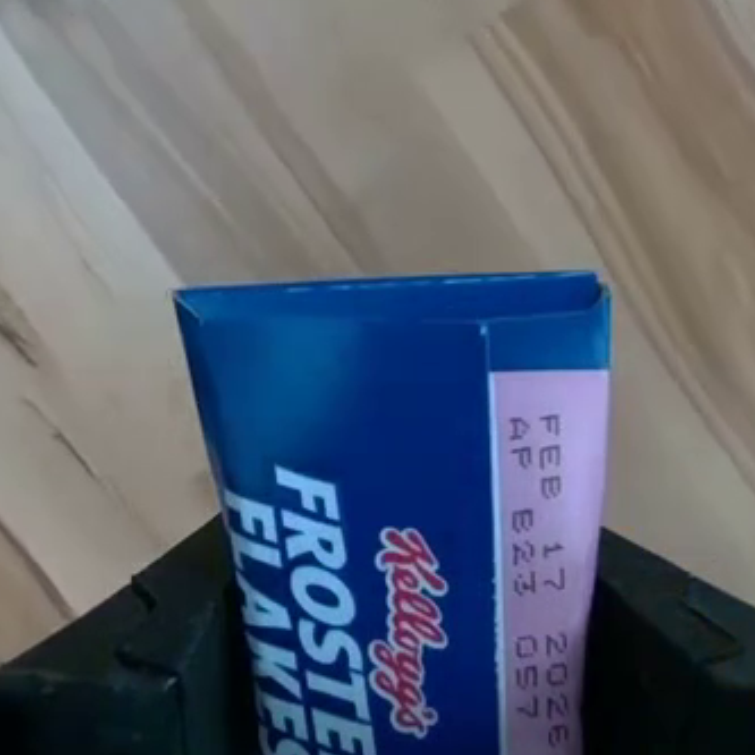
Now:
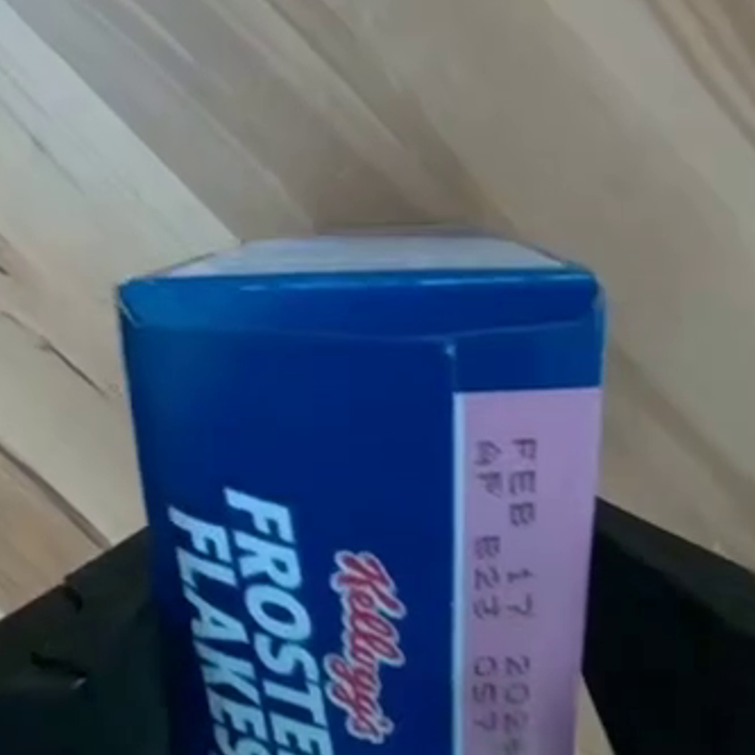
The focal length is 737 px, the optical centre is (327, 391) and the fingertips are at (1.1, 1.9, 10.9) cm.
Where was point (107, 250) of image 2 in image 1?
[127, 359]
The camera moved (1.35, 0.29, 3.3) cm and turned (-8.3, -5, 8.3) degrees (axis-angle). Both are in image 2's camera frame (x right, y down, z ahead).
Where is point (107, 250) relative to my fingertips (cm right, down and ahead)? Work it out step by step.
In image 1: (127, 359)
Lens distortion: small
Corrected for the turn = (127, 359) rotated by (8.3, 5, -8.3) degrees = (182, 277)
Shift in x = 182 - 107 = 75 px
Pixels from centre = 182 - 327 = -145 px
Depth = (focal length × move right - pixels from centre × move ahead) / shift = (737 × 1.35 - (-145) × 3.3) / 75 = (994.95 - (-478.5)) / 75 = 1473.45 / 75 = 19.6 cm
Right of the camera = (x - centre x) × depth / focal length = (107 - 327) × 19.6 / 737 = -5.9 cm
Down from the camera = (y - centre y) × depth / focal length = (250 - 391) × 19.6 / 737 = -3.7 cm
From the fingertips = (right, down, depth) - fingertips = (-5.9, -3.7, 19.6) - (1.1, 1.9, 10.9) = (-7.0, -5.6, 8.7) cm
Would the fingertips close on that exact spot? no
